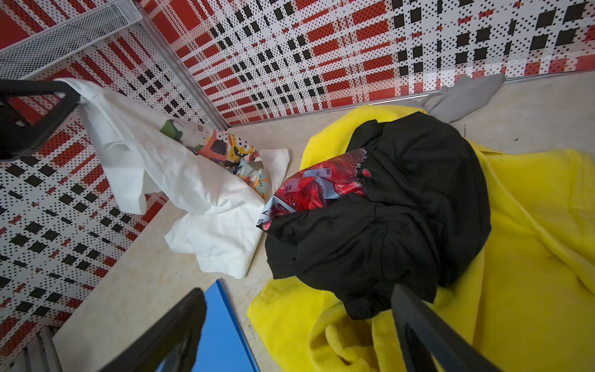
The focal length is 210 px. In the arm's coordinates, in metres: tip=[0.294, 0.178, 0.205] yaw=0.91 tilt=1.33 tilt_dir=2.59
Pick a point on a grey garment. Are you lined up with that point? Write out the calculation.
Grey garment: at (461, 98)
Going straight down, the gripper lands at: (356, 354)
Gap right in the picture ≈ 0.251 m
Gap up in the picture ≈ 0.331 m
Picture right, in the arm's axes = (cos(yaw), sin(yaw)) = (cos(0.91), sin(0.91)) = (0.614, 0.790)
Picture up, in the arm's axes = (-sin(yaw), cos(yaw)) = (-0.790, 0.614)
Move = gap right * picture right + gap up * picture up = 0.251 * (0.614, 0.790) + 0.331 * (-0.790, 0.614) = (-0.107, 0.402) m
New position = tip + move = (0.294, 0.178) + (-0.107, 0.402) = (0.187, 0.580) m
Length of the move = sqrt((-0.107)^2 + 0.402^2) = 0.416 m
Lined up (within 0.02 m)? 0.416 >= 0.02, so no
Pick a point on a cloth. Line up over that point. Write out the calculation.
Cloth: at (147, 163)
Going straight down, the gripper lands at: (356, 354)
Gap right in the picture ≈ -0.218 m
Gap up in the picture ≈ 0.192 m
Picture right, in the arm's axes = (cos(yaw), sin(yaw)) = (cos(0.91), sin(0.91)) = (0.614, 0.790)
Picture up, in the arm's axes = (-sin(yaw), cos(yaw)) = (-0.790, 0.614)
Move = gap right * picture right + gap up * picture up = -0.218 * (0.614, 0.790) + 0.192 * (-0.790, 0.614) = (-0.286, -0.054) m
New position = tip + move = (0.294, 0.178) + (-0.286, -0.054) = (0.008, 0.124) m
Length of the move = sqrt((-0.286)^2 + (-0.054)^2) = 0.291 m
Lined up to begin with (within 0.02 m)? 0.291 >= 0.02, so no
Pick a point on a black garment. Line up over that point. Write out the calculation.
Black garment: at (407, 235)
Going straight down, the gripper lands at: (356, 354)
Gap right in the picture ≈ 0.065 m
Gap up in the picture ≈ 0.066 m
Picture right, in the arm's axes = (cos(yaw), sin(yaw)) = (cos(0.91), sin(0.91)) = (0.614, 0.790)
Picture up, in the arm's axes = (-sin(yaw), cos(yaw)) = (-0.790, 0.614)
Move = gap right * picture right + gap up * picture up = 0.065 * (0.614, 0.790) + 0.066 * (-0.790, 0.614) = (-0.012, 0.092) m
New position = tip + move = (0.294, 0.178) + (-0.012, 0.092) = (0.282, 0.270) m
Length of the move = sqrt((-0.012)^2 + 0.092^2) = 0.093 m
Lined up to begin with (within 0.02 m)? 0.093 >= 0.02, so no
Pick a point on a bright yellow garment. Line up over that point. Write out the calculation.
Bright yellow garment: at (519, 305)
Going straight down, the gripper lands at: (356, 354)
Gap right in the picture ≈ 0.125 m
Gap up in the picture ≈ 0.020 m
Picture right, in the arm's axes = (cos(yaw), sin(yaw)) = (cos(0.91), sin(0.91)) = (0.614, 0.790)
Picture up, in the arm's axes = (-sin(yaw), cos(yaw)) = (-0.790, 0.614)
Move = gap right * picture right + gap up * picture up = 0.125 * (0.614, 0.790) + 0.020 * (-0.790, 0.614) = (0.061, 0.111) m
New position = tip + move = (0.294, 0.178) + (0.061, 0.111) = (0.355, 0.289) m
Length of the move = sqrt(0.061^2 + 0.111^2) = 0.127 m
Lined up to begin with (within 0.02 m)? 0.127 >= 0.02, so no
